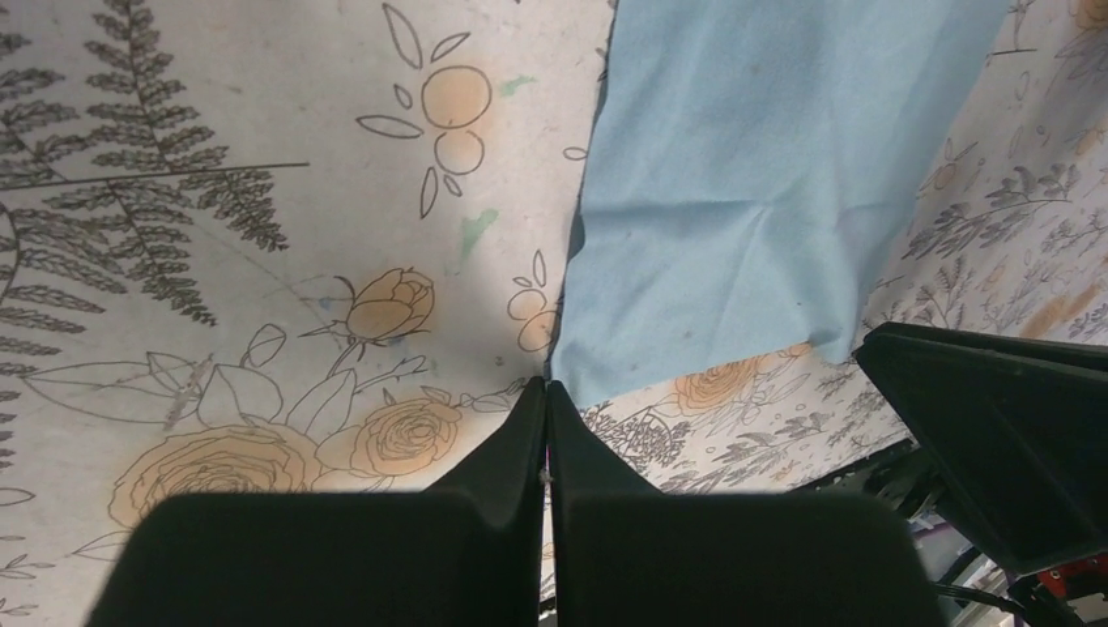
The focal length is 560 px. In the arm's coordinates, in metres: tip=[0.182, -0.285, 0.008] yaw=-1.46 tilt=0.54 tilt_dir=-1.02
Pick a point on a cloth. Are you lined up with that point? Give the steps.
Cloth: at (772, 171)
Where the gripper would land: (543, 382)
Gap right in the picture ≈ 0.068 m
Gap up in the picture ≈ 0.048 m
Picture right, in the arm's axes = (cos(yaw), sin(yaw)) = (cos(-1.46), sin(-1.46)) = (0.111, -0.994)
Picture up, in the arm's axes = (-sin(yaw), cos(yaw)) = (0.994, 0.111)
Move = gap right · picture right + gap up · picture up = 0.068 · (0.111, -0.994) + 0.048 · (0.994, 0.111) = (0.055, -0.062) m
New position = tip + move = (0.182, -0.285) + (0.055, -0.062) = (0.237, -0.347) m
Distance to move = √(0.055² + (-0.062)²) = 0.083 m
Lined up (within 0.02 m)? 0.083 ≥ 0.02, so no
